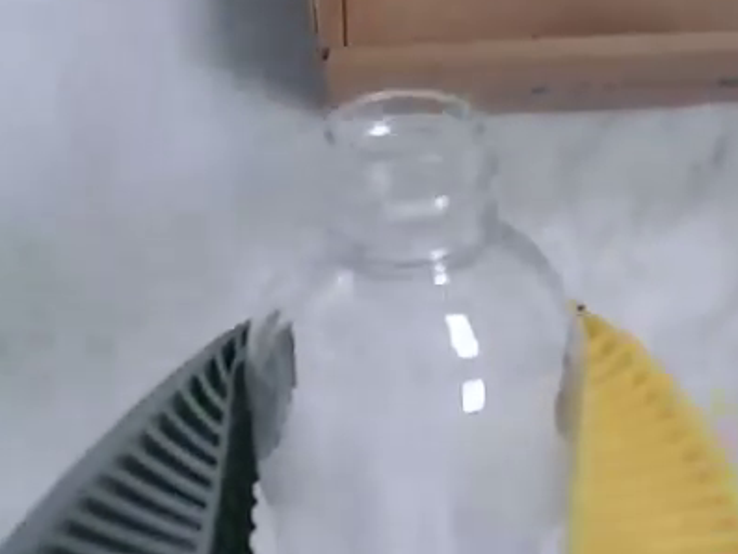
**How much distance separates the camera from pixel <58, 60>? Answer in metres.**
I'd say 0.258 m.

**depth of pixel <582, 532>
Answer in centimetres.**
9.2 cm from the camera.

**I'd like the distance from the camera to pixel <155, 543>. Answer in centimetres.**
Its depth is about 9.0 cm.

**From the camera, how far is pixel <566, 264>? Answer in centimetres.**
24.0 cm or so.

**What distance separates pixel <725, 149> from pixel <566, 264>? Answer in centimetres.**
Around 5.9 cm.

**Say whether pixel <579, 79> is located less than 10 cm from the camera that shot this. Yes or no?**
no

